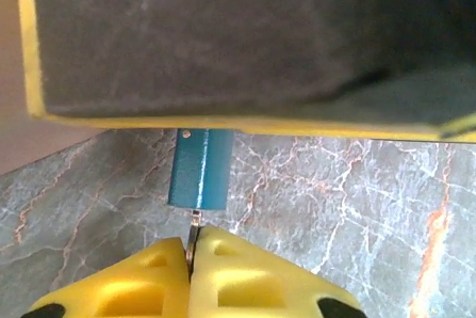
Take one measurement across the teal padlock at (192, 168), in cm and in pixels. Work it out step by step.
Actual size ≈ 1.2 cm
Endpoints: (172, 166), (229, 173)
Size in pixels = sqrt((229 - 172)^2 + (173 - 166)^2) = 57 px
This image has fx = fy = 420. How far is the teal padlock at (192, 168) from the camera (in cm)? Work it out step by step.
Distance = focal length * actual size / size in pixels = 420 * 1.2 / 57 = 8.8 cm
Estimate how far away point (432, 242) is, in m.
0.131
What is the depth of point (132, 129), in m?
0.136
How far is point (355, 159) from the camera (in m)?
0.143
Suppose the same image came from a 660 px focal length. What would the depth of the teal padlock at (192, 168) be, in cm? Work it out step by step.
Distance = focal length * actual size / size in pixels = 660 * 1.2 / 57 = 13.9 cm
